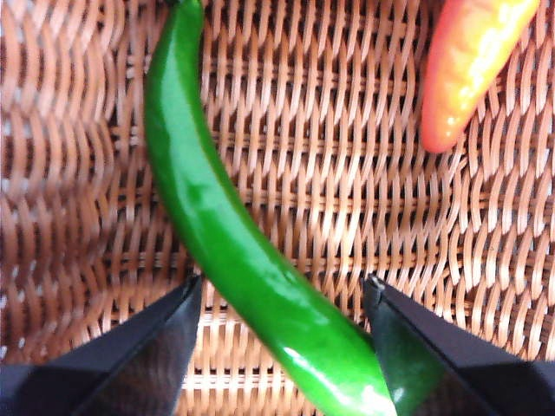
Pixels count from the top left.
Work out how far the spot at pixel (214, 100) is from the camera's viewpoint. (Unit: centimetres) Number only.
14.0

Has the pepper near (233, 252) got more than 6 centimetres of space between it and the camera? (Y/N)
Y

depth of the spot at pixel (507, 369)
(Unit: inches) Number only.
2.5

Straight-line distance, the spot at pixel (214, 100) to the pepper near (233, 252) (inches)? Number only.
2.2

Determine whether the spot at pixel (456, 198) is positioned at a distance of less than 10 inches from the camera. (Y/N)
Y

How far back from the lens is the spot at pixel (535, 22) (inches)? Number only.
5.4

